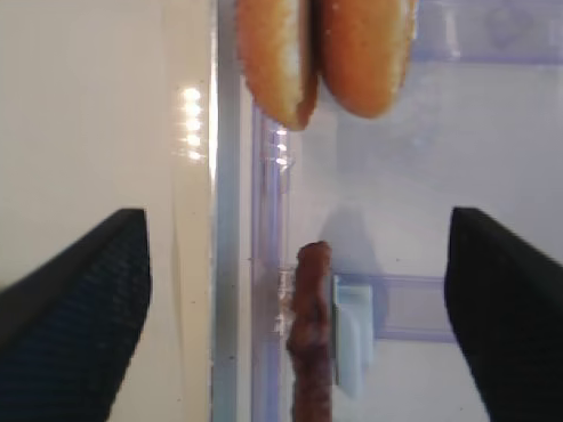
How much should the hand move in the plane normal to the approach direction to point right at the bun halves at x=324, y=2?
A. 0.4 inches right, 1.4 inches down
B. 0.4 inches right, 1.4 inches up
B
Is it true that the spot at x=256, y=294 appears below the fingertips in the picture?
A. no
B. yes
B
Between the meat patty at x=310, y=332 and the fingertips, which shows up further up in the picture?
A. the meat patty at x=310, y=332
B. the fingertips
B
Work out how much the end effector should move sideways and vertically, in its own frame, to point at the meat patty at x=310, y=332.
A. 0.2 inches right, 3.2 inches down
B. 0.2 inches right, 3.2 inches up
A
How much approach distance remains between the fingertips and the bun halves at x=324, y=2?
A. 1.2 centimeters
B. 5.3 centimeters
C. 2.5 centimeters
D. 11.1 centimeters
D
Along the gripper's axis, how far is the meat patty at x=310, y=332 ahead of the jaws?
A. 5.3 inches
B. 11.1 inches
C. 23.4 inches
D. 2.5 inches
D
